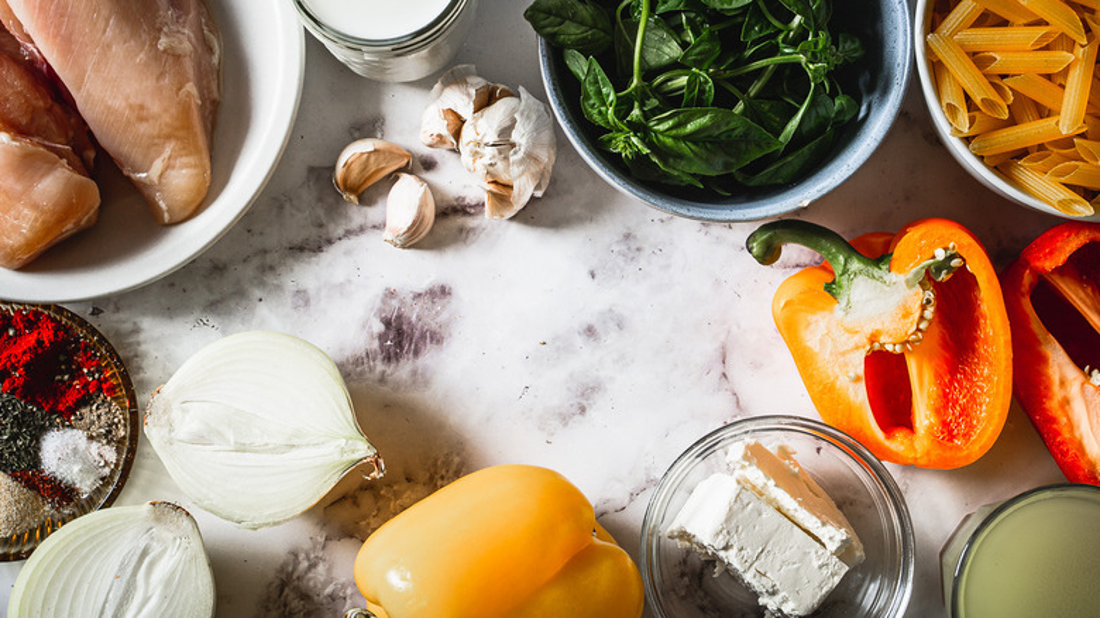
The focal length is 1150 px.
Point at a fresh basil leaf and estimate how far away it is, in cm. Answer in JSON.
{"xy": [707, 140], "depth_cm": 40.1}
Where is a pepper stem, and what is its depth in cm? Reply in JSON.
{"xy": [821, 244], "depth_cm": 42.9}
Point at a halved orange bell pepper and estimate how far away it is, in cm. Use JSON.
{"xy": [897, 337], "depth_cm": 41.8}
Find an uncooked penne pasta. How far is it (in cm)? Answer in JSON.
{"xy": [1017, 136], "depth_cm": 41.2}
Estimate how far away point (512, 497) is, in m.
0.42
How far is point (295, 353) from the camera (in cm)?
44.3
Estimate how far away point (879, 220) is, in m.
0.47
